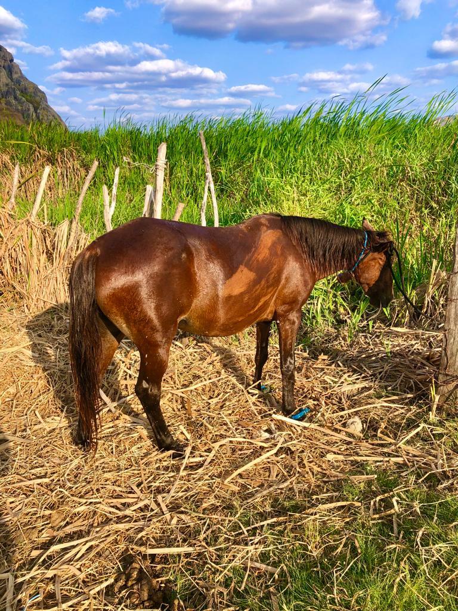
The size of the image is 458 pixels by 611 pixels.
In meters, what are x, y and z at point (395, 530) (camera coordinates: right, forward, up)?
(0.94, 2.52, -1.27)

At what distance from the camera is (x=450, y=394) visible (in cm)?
379

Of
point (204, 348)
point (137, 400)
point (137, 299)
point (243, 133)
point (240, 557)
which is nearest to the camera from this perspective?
point (240, 557)

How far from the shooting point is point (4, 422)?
370 cm

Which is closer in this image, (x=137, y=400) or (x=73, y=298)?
(x=73, y=298)

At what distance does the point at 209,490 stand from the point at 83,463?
0.96 meters

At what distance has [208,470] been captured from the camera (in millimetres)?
3107

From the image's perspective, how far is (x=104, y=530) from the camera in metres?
2.56

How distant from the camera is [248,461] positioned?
3215 mm

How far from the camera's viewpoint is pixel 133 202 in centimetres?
711

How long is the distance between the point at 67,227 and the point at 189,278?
2.99m

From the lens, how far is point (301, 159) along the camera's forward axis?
705 centimetres

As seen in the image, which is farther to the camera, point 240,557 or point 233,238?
point 233,238

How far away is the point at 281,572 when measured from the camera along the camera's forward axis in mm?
2281

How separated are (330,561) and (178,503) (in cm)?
98

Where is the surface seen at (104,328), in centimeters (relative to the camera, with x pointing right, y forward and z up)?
(-87, 312, -16)

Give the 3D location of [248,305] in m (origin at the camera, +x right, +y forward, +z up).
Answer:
(0.15, 3.41, 0.00)

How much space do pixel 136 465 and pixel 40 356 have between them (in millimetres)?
1923

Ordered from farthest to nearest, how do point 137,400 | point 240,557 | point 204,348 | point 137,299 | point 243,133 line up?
1. point 243,133
2. point 204,348
3. point 137,400
4. point 137,299
5. point 240,557

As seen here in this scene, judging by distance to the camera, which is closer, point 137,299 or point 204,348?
point 137,299

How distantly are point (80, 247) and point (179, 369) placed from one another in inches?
83.1

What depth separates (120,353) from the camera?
4578mm

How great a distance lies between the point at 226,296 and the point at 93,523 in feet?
5.53
